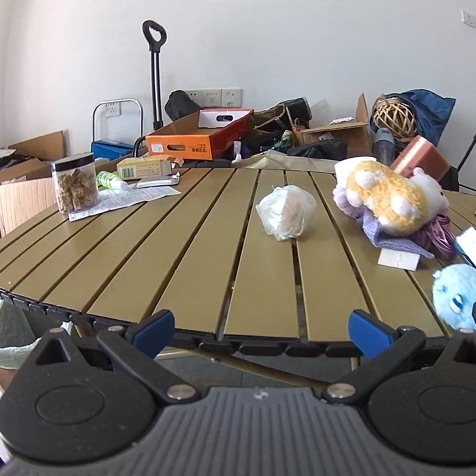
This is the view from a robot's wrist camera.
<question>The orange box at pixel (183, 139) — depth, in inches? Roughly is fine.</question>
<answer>~27 in</answer>
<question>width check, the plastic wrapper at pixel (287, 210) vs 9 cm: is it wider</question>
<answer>no</answer>
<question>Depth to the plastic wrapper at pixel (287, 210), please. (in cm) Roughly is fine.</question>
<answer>~29 cm</answer>
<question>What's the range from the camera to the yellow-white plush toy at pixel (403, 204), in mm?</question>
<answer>~251 mm</answer>
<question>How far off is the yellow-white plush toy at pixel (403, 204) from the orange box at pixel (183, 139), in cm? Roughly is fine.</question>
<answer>~62 cm</answer>
